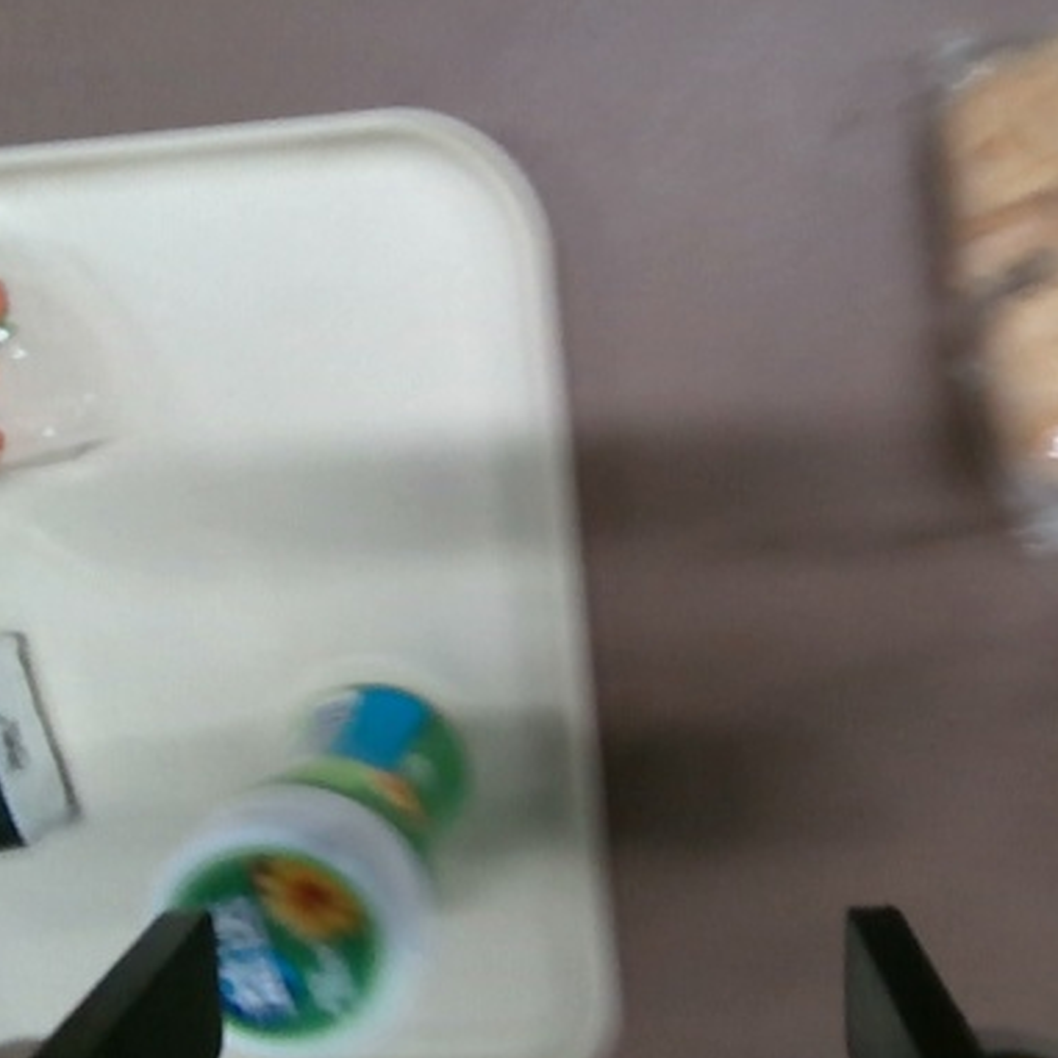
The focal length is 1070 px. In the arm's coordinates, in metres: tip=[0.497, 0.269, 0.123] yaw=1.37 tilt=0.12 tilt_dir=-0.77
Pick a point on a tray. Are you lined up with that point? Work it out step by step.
Tray: at (329, 492)
Going straight down, the gripper lands at: (607, 636)
Error right in the picture: about -0.072 m
Error up in the picture: about 0.041 m
Picture right, in the arm's axes = (cos(yaw), sin(yaw)) = (cos(1.37), sin(1.37)) = (0.199, 0.980)
Picture up, in the arm's axes = (-sin(yaw), cos(yaw)) = (-0.980, 0.199)
Move = error right * picture right + error up * picture up = -0.072 * (0.199, 0.980) + 0.041 * (-0.980, 0.199) = (-0.055, -0.062) m
New position = tip + move = (0.497, 0.269) + (-0.055, -0.062) = (0.442, 0.207) m
Distance to move = sqrt((-0.055)^2 + (-0.062)^2) = 0.083 m
Lined up (within 0.02 m)? 0.083 >= 0.02, so no
